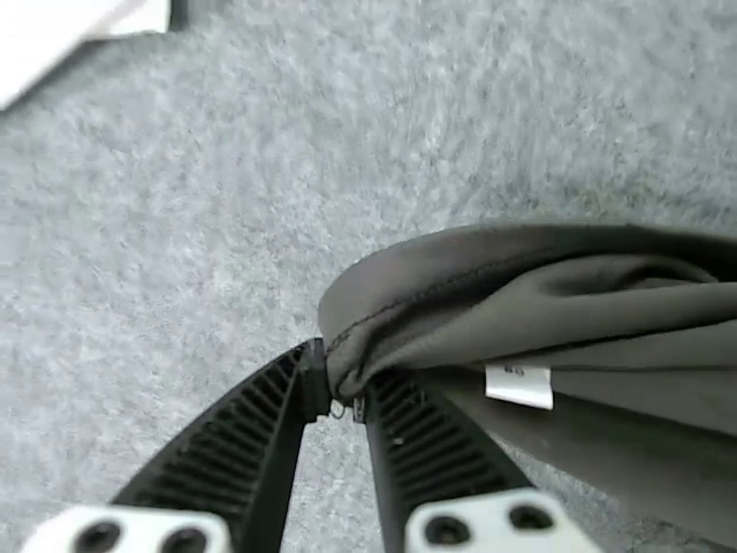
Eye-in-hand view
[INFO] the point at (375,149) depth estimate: 17.6 centimetres
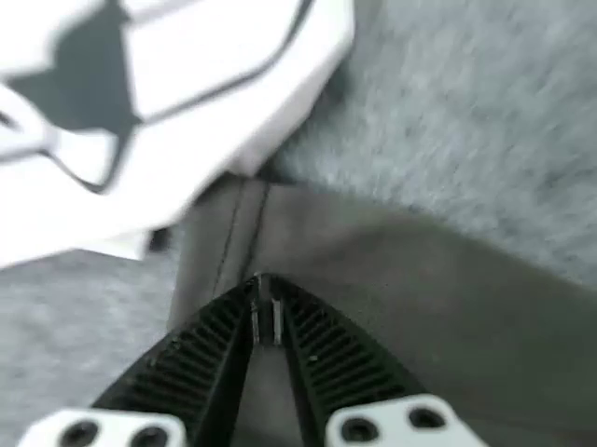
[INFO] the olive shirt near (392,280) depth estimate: 12.2 centimetres
